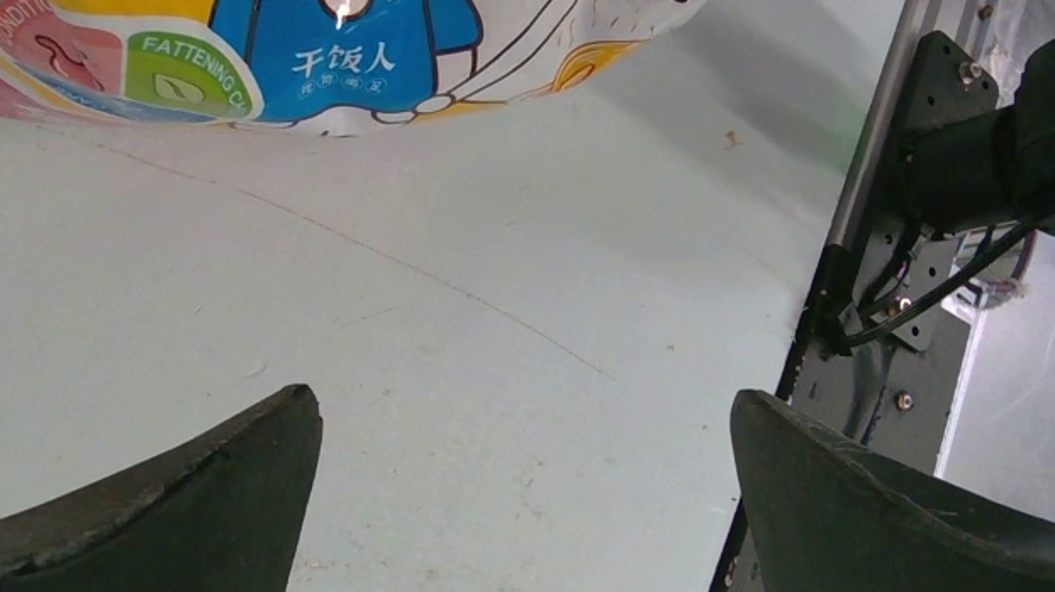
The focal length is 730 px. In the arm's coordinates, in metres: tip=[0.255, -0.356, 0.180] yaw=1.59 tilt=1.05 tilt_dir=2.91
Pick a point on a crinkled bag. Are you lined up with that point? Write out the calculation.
Crinkled bag: pixel (311, 19)
Where the gripper would land if it went straight down: (361, 403)
Error right in the picture: about -0.040 m
Error up in the picture: about 0.090 m
Picture right, in the arm's axes = (cos(yaw), sin(yaw)) = (cos(1.59), sin(1.59)) = (-0.019, 1.000)
Picture up, in the arm's axes = (-sin(yaw), cos(yaw)) = (-1.000, -0.019)
Move = error right * picture right + error up * picture up = -0.040 * (-0.019, 1.000) + 0.090 * (-1.000, -0.019) = (-0.089, -0.042) m
Goal = tip + move = (0.255, -0.356) + (-0.089, -0.042) = (0.166, -0.398) m
Distance to move = sqrt((-0.089)^2 + (-0.042)^2) = 0.098 m
Lined up (within 0.02 m)? 0.098 >= 0.02, so no
